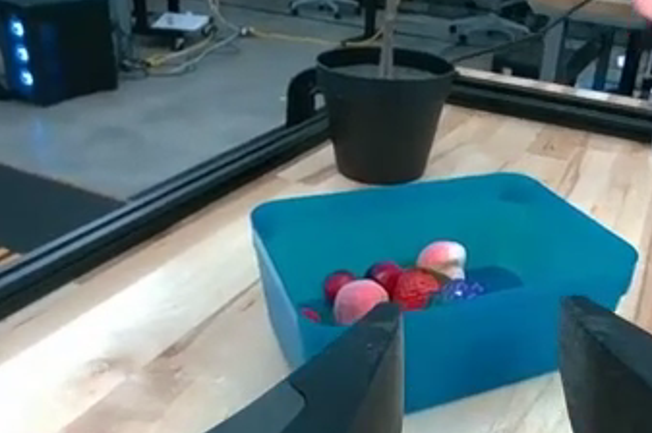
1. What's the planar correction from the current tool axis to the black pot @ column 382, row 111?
left by 4.3cm / down by 3.8cm
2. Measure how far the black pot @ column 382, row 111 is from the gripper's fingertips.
42.1cm
